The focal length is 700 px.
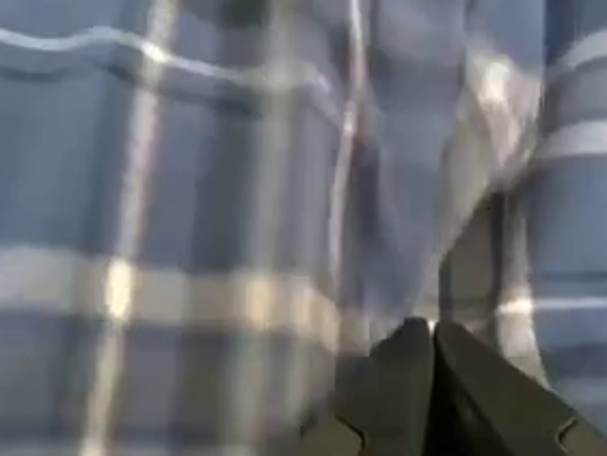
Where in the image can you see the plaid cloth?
(448, 279)

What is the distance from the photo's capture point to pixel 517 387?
0.258 feet

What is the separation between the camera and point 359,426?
70 mm

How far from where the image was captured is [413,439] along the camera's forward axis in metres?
0.068

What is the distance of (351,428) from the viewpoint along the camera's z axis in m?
0.069
